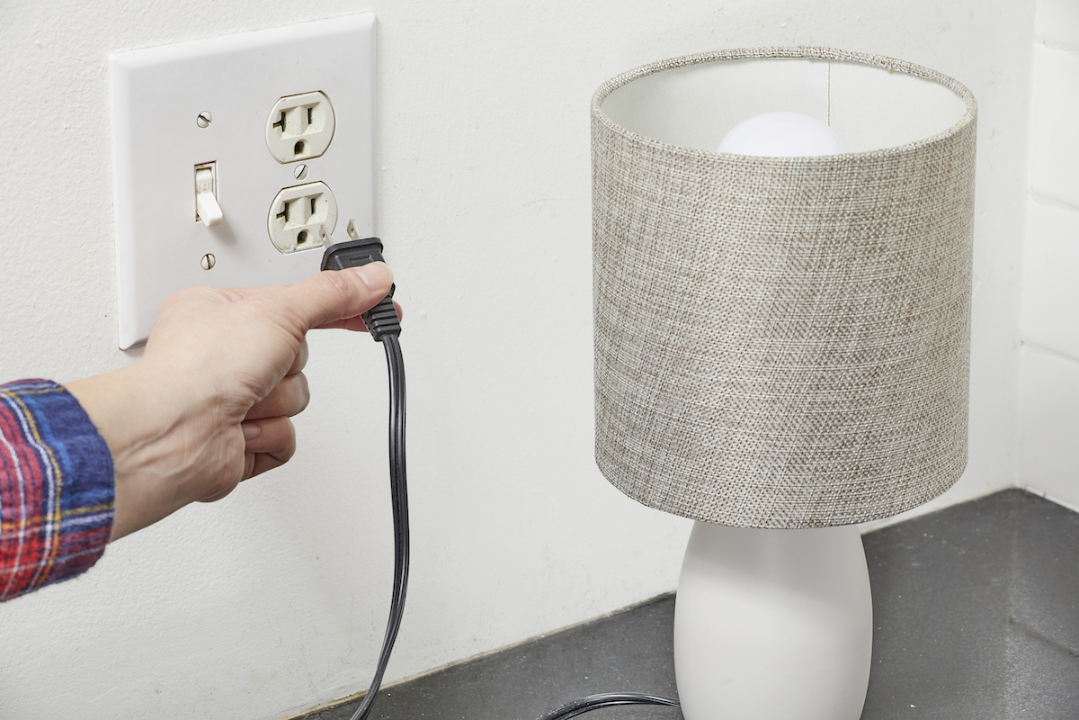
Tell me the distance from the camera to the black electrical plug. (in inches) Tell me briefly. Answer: Depth: 25.6 inches.
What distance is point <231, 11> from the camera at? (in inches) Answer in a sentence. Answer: It's about 26.0 inches away.
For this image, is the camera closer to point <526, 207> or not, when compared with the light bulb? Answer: no
